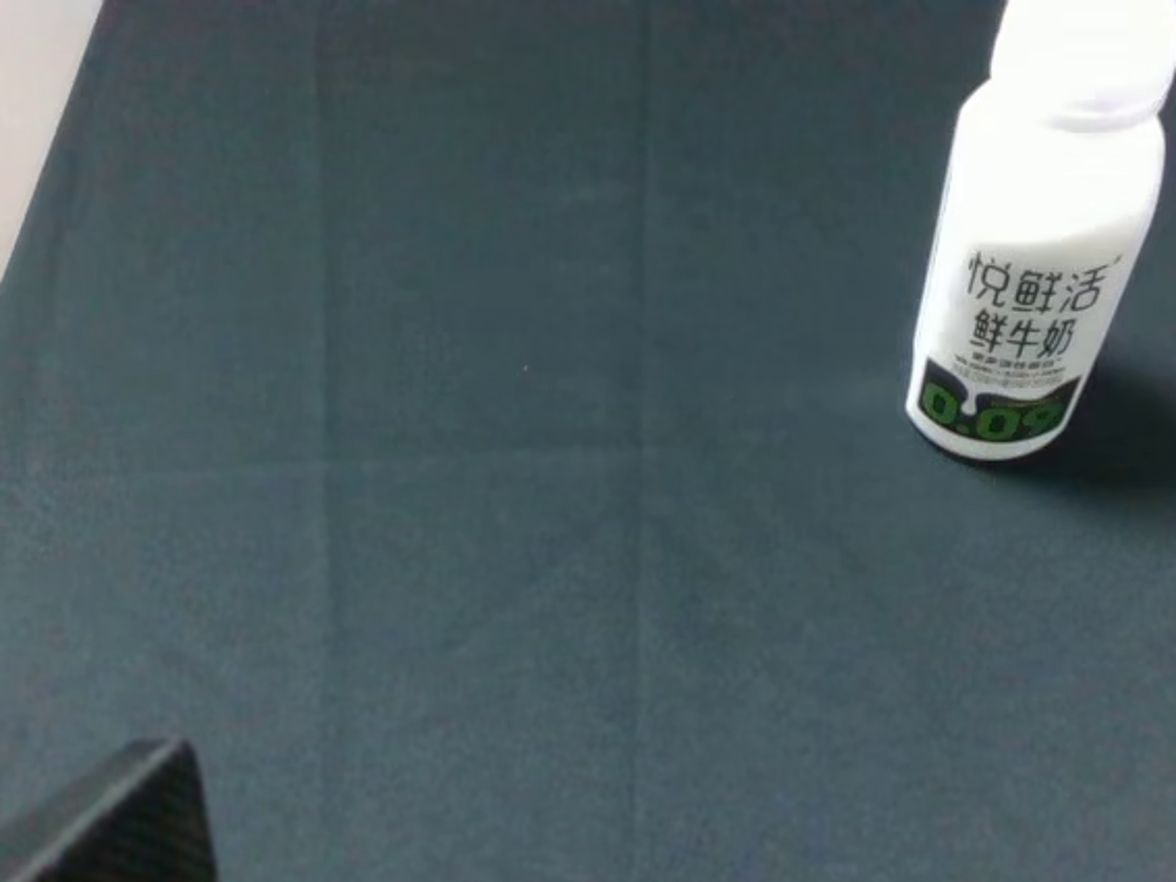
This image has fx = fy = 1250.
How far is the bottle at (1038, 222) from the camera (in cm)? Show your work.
Physical span ~ 5.0 cm
Opposite edges: (942, 203), (1142, 243)
Span in pixels = sqrt((1142 - 942)**2 + (243 - 203)**2) = 204 px
Depth = focal length * physical span / span in pixels = 1250 * 5.0 / 204 = 30.6 cm
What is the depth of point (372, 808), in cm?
33.1
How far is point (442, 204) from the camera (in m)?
0.44
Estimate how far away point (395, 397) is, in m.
0.40
